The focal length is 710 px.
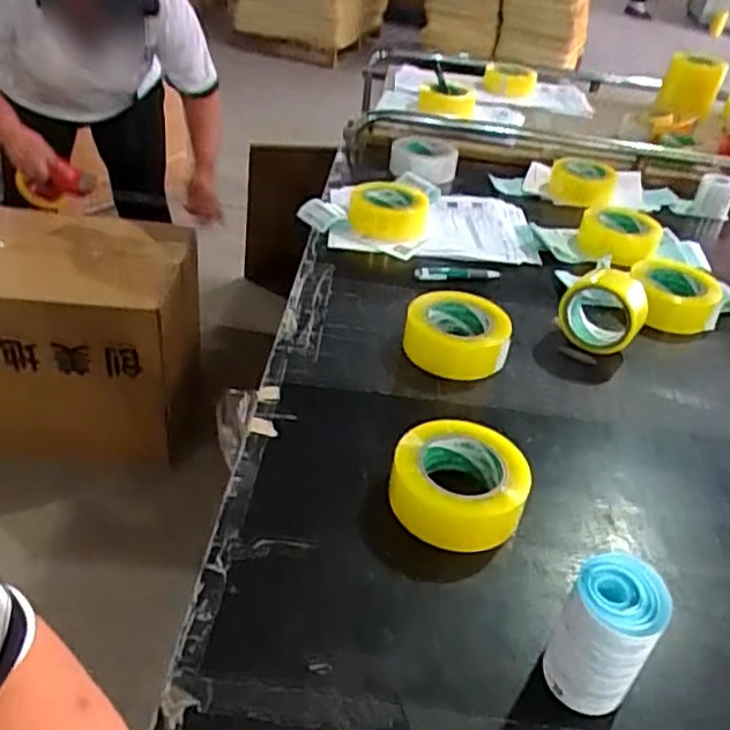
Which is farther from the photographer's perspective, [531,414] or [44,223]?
[44,223]

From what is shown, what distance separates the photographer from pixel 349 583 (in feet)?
1.966

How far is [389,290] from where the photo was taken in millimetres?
987

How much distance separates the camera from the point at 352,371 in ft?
2.730

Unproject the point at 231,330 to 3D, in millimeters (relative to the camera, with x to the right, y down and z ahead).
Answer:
(-428, -109, 2294)

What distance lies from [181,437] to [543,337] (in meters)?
1.186

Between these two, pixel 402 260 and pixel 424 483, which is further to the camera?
pixel 402 260

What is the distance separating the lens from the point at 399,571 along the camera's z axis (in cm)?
61.5

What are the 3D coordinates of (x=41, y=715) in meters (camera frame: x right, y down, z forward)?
(-0.142, 0.154, 0.313)

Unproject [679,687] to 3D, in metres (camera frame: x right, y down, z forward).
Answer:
(0.244, 0.250, 0.553)

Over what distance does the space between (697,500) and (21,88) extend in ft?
6.432

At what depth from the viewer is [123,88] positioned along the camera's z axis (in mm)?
1665

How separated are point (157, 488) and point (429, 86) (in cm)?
113.9

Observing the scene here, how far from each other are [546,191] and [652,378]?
0.544m

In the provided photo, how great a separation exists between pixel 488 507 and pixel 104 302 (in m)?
1.291

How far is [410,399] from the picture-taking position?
2.601 feet

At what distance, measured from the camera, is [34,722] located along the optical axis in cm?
30.9

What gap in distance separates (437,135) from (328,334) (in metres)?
0.661

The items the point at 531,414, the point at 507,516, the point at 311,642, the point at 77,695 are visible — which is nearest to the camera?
the point at 77,695

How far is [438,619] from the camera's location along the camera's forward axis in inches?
22.71

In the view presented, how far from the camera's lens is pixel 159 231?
175.0cm

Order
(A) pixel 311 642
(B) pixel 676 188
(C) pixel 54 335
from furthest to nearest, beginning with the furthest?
(C) pixel 54 335 → (B) pixel 676 188 → (A) pixel 311 642

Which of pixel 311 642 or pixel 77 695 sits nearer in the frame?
pixel 77 695
